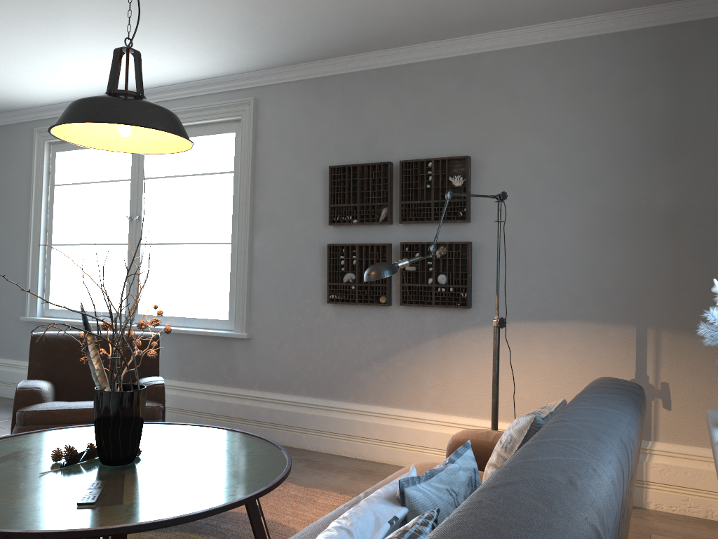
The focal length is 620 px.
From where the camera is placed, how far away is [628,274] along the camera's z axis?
11.4 feet

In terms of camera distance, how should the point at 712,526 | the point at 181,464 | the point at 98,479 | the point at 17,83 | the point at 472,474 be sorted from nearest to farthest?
the point at 472,474
the point at 98,479
the point at 181,464
the point at 712,526
the point at 17,83

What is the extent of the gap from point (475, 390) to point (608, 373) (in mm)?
792

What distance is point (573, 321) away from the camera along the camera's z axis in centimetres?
361

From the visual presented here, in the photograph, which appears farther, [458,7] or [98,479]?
[458,7]

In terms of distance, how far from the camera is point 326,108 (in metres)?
4.45

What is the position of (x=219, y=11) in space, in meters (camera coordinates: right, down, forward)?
(-0.82, -1.49, 3.65)

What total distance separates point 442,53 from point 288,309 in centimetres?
205

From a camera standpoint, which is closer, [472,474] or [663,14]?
[472,474]

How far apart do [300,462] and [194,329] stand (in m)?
1.46

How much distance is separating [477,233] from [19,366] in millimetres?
4568

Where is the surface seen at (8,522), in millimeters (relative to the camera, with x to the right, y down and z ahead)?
(-945, 693, 1678)

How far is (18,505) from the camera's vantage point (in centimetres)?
180

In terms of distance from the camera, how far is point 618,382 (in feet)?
7.63

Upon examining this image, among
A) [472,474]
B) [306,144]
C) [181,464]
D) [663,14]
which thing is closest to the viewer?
[472,474]

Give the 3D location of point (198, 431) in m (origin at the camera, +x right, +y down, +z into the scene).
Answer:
(-0.71, 0.74, 2.76)

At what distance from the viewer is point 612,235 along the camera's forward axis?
353 cm

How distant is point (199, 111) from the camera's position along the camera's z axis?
498 centimetres

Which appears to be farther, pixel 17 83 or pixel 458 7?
pixel 17 83

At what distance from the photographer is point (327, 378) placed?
4349mm

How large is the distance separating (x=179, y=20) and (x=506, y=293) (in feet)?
8.52

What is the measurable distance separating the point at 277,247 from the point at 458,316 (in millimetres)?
1475

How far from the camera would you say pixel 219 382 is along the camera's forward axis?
4.79 metres
